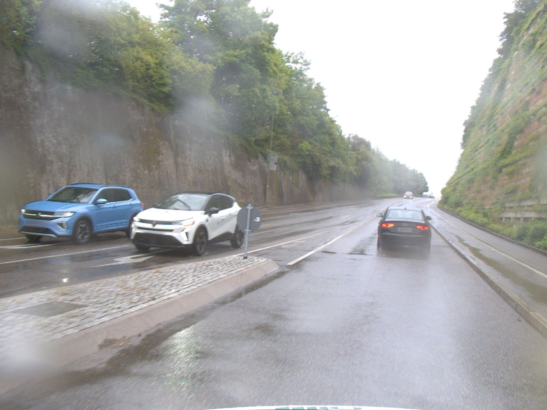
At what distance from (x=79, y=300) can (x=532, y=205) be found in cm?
2292

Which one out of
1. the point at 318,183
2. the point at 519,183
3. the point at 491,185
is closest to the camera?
the point at 519,183

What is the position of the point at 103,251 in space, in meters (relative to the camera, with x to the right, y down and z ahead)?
(-4.21, 1.10, 13.84)

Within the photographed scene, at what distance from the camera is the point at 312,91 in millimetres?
54099

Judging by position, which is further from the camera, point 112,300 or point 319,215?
point 319,215

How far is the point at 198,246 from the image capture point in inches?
550

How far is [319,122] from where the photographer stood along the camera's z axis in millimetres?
55629

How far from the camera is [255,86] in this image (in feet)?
117

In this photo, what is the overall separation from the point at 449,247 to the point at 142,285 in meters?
13.5

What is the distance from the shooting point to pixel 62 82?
20493mm

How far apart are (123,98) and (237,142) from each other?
12.8m

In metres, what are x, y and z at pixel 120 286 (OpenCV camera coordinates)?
(-2.22, 1.13, 8.08)

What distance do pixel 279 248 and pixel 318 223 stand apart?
12.7 m

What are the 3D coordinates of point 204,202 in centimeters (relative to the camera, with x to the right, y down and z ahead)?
(-211, -7, 1700)

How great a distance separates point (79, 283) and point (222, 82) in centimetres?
3039

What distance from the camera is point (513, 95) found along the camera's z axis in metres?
43.0

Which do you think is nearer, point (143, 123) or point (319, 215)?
point (143, 123)

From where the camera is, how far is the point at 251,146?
128 feet

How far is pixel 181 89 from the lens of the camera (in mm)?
29430

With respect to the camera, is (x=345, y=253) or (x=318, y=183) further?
(x=318, y=183)

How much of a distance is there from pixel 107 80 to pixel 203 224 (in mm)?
11947

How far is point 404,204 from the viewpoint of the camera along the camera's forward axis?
1741cm

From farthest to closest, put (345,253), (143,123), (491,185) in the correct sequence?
(491,185) → (143,123) → (345,253)
